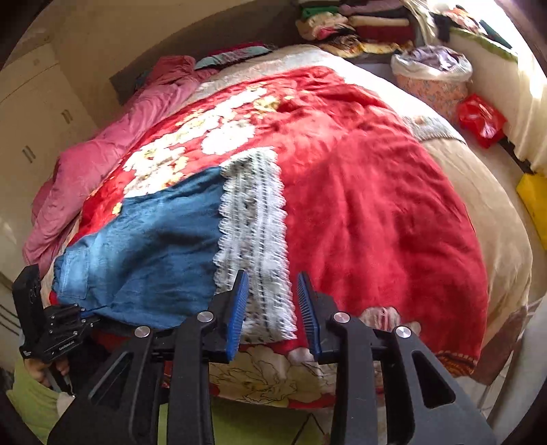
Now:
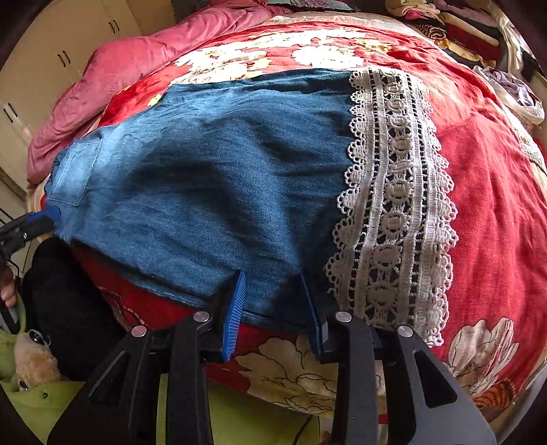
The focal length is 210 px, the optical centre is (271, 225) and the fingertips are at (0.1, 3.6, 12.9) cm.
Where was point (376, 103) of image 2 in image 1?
[237, 186]
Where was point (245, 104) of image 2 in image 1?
[168, 215]
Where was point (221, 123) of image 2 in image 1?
[157, 233]
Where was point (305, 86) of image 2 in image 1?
[198, 188]
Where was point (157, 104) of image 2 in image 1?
[119, 216]
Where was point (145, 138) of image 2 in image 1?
[118, 247]
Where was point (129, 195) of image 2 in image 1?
[118, 287]
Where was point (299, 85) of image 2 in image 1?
[195, 189]
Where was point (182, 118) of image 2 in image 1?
[136, 232]
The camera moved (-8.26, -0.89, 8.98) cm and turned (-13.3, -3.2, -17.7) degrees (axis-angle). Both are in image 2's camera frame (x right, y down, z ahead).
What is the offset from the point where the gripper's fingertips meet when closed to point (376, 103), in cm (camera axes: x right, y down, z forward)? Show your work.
Same point in image 1: (237, 186)
Lens distortion: too large to triangulate
Estimated depth ≈ 12.5 cm
Right of the camera ≈ 8.0 cm
Down from the camera ≈ -9.2 cm
From the fingertips = (right, down, depth) - fingertips = (8.0, -9.2, 12.5) - (0.1, 3.6, 12.9) = (7.9, -12.8, -0.4) cm
Between the fingers? no
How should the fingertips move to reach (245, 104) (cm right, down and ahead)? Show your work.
Same point in image 1: (168, 215)
Lens distortion: too large to triangulate
Estimated depth ≈ 16.3 cm
Right of the camera ≈ -2.3 cm
Down from the camera ≈ -10.6 cm
From the fingertips = (right, down, depth) - fingertips = (-2.3, -10.6, 16.3) - (0.1, 3.6, 12.9) = (-2.4, -14.2, 3.4) cm
Between the fingers? no
